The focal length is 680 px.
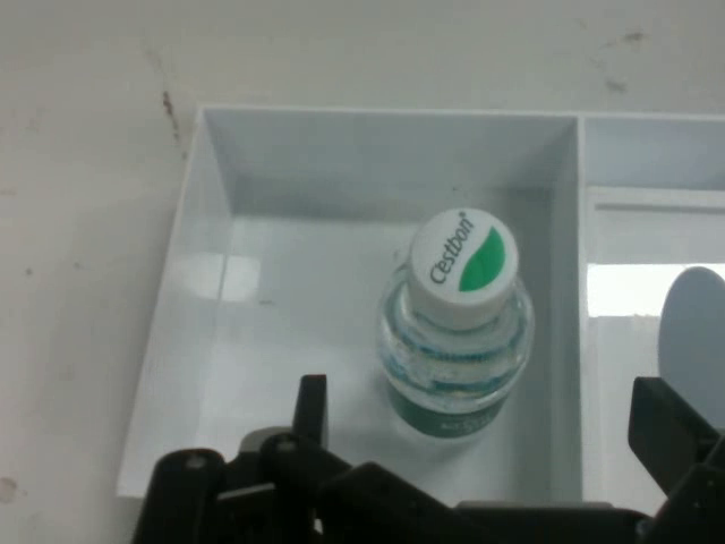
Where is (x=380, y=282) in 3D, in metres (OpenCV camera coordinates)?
(0.010, 0.007, 0.395)

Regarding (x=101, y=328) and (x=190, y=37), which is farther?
(x=190, y=37)

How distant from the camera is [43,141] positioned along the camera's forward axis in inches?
17.74

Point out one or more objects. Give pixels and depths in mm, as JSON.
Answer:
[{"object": "bottle", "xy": [459, 328], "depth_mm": 212}, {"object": "box", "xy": [283, 283], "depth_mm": 398}]

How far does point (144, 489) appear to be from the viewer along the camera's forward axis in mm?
293

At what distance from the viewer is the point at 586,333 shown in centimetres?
30.5

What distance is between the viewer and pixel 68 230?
424 millimetres

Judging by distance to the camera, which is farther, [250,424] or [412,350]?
[250,424]

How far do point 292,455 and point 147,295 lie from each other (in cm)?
30.0

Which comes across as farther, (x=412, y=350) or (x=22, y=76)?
(x=22, y=76)

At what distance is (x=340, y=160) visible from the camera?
0.394 metres

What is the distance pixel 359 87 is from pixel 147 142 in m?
0.141

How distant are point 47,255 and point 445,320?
0.997ft

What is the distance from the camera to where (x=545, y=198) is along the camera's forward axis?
0.404 m

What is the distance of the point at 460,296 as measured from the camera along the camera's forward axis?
194 millimetres

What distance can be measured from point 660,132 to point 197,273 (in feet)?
0.823

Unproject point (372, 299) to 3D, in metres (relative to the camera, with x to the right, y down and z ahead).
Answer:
(0.005, 0.016, 0.391)

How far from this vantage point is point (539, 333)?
376mm
